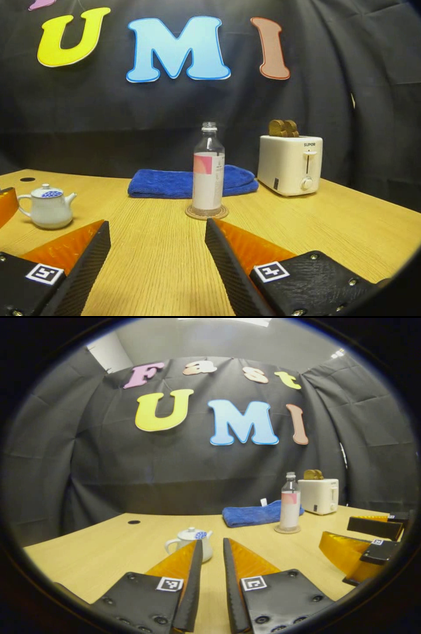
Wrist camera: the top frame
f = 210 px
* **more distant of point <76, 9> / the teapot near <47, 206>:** point <76, 9>
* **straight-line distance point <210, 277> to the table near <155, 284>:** 6.4 centimeters
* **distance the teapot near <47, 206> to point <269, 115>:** 72.5 centimeters
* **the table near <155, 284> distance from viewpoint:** 17.9 centimeters
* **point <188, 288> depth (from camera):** 17.9 centimeters
